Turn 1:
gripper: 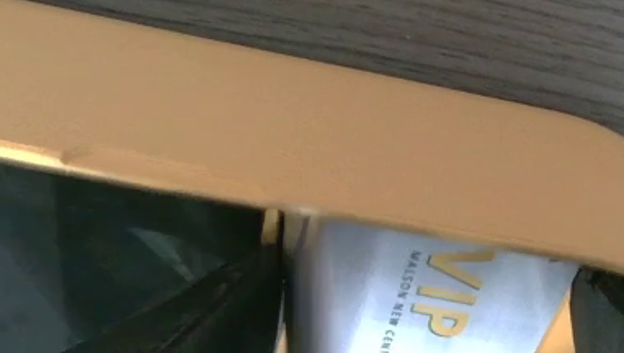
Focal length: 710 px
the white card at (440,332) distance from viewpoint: 13cm
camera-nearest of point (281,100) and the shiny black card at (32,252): point (281,100)
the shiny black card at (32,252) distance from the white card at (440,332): 8cm
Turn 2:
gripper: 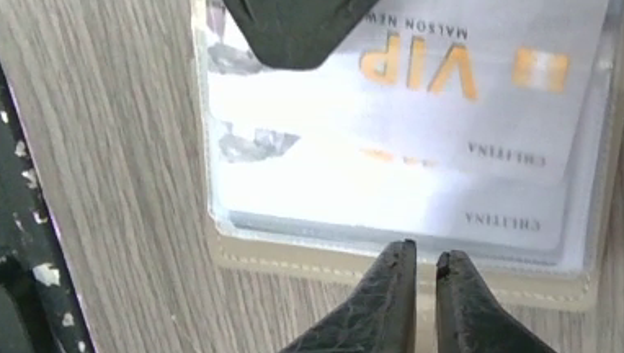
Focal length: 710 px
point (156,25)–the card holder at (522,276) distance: 11cm
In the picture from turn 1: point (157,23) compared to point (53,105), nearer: point (53,105)
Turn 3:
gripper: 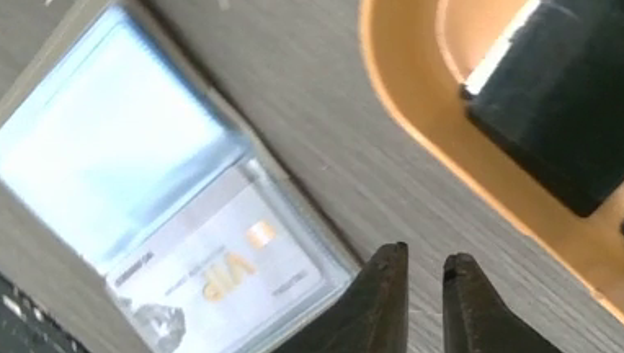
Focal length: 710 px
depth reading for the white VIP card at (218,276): 29cm
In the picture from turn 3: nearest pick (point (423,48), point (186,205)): point (423,48)
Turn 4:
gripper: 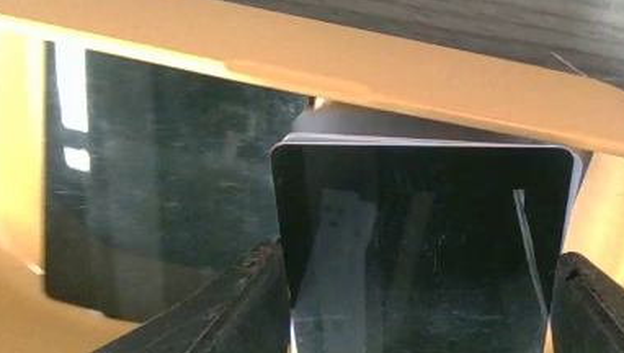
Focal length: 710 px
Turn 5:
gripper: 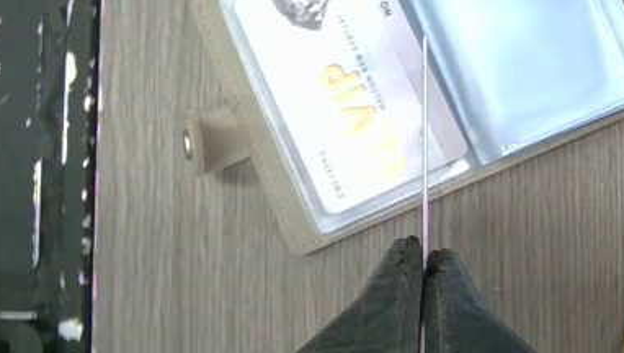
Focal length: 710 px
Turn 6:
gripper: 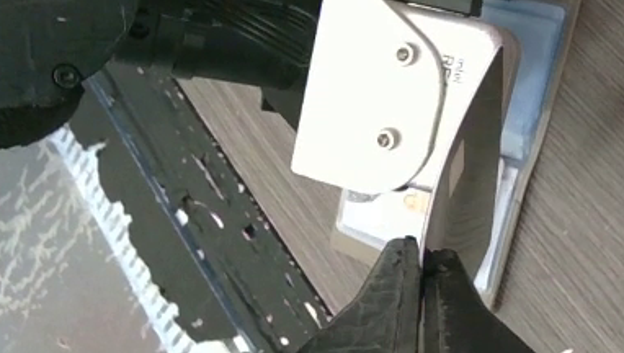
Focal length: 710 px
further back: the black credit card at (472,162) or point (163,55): point (163,55)
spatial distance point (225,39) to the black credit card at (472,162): 10cm
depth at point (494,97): 15cm
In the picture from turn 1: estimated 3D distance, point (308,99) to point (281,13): 2cm
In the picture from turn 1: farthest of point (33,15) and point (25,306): point (25,306)
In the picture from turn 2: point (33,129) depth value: 21cm
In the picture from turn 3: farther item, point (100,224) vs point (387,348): point (100,224)
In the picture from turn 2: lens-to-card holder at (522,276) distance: 18cm
